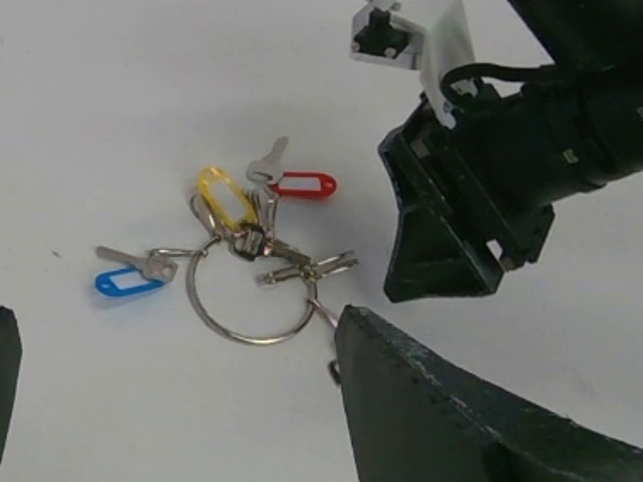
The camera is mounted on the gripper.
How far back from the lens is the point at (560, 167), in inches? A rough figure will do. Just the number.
15
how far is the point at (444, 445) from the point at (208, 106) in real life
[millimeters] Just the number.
497
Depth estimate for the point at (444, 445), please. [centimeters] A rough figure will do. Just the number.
9
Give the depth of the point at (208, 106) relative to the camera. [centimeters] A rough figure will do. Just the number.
56
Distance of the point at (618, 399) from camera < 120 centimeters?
Yes.
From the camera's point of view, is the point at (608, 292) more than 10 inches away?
Yes.
